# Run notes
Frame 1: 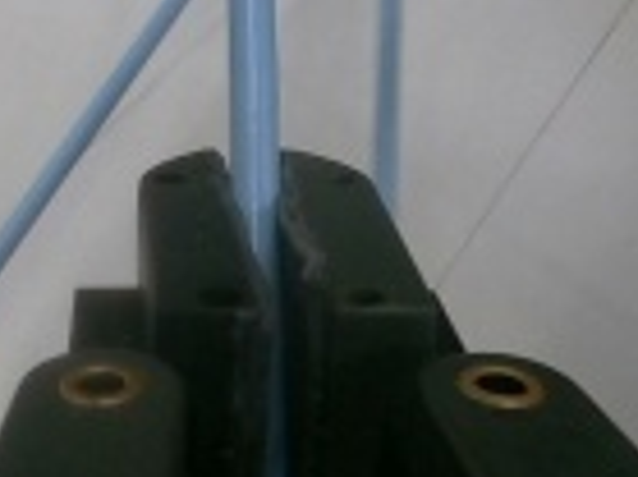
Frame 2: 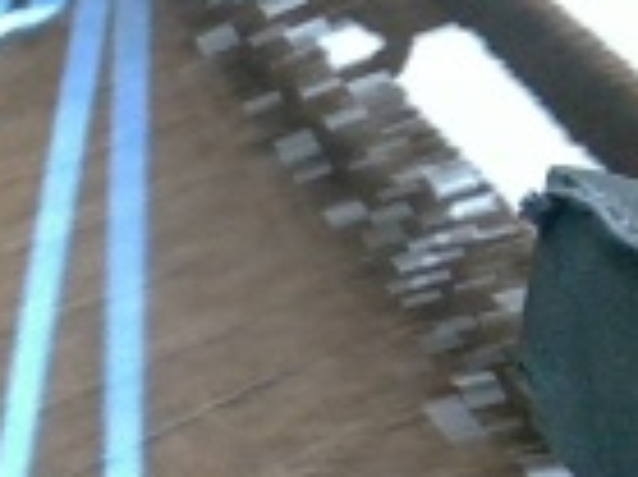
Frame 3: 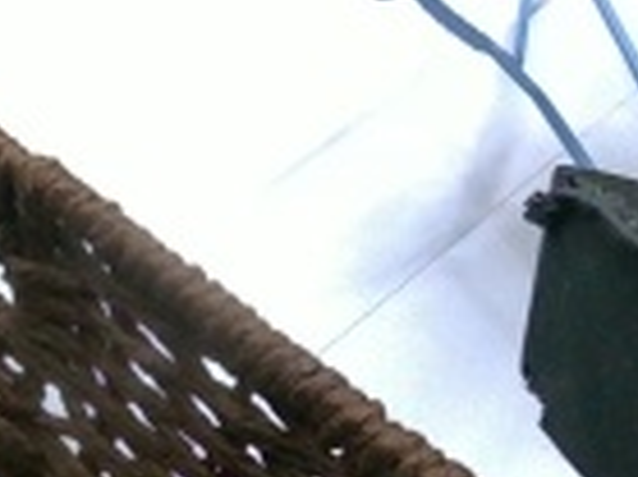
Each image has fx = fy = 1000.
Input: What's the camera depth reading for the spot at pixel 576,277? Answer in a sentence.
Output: I'd say 4.4 in.
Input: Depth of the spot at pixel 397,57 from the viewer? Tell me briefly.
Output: Looks like 16.9 in.
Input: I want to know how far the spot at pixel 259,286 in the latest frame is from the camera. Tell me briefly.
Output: Roughly 12.8 in from the viewpoint.
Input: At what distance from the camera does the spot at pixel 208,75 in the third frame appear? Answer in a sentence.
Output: I'd say 15.7 in.
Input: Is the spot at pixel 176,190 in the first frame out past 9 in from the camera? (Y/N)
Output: N.
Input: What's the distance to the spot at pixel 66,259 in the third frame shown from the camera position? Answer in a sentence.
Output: It's 7.3 in away.
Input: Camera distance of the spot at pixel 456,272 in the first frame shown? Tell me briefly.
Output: Close to 10.6 in.
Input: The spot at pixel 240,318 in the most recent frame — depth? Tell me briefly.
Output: Approximately 6.4 in.
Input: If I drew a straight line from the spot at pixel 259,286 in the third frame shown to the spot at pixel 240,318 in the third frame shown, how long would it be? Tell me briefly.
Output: About 6.4 in, straight-line.
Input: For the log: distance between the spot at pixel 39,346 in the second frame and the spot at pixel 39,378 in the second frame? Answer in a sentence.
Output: It's about 0.4 in.
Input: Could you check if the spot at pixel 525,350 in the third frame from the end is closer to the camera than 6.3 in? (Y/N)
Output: N.
